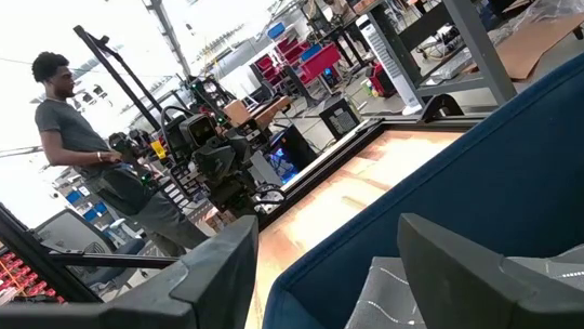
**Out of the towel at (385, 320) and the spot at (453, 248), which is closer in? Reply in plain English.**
Looking at the towel at (385, 320) and the spot at (453, 248), what sits nearer the lens is the spot at (453, 248).

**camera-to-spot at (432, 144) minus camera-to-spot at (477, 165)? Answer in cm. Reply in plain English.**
The distance from the camera to the spot at (432, 144) exceeds that to the spot at (477, 165) by 36.9 centimeters.

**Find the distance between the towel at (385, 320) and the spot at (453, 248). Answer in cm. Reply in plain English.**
Measured in 3D, the distance from the towel at (385, 320) to the spot at (453, 248) is 13.3 centimeters.

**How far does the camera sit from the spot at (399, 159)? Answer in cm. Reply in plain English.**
The distance between the lens and the spot at (399, 159) is 66.4 centimeters.

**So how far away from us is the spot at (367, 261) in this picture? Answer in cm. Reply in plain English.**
The distance from the camera to the spot at (367, 261) is 25.1 centimeters.

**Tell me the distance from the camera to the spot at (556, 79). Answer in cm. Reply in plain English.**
The camera sees the spot at (556, 79) at a depth of 24.8 centimeters.

